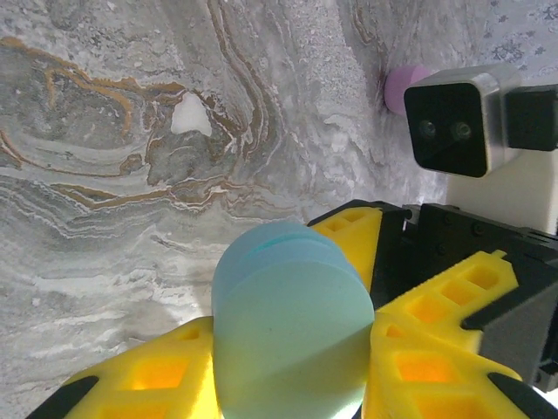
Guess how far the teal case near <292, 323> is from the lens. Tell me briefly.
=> 78mm, roughly.
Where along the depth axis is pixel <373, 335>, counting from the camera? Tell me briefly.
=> I'd say 78mm.
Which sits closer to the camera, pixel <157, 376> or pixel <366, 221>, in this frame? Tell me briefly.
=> That's pixel <157, 376>.
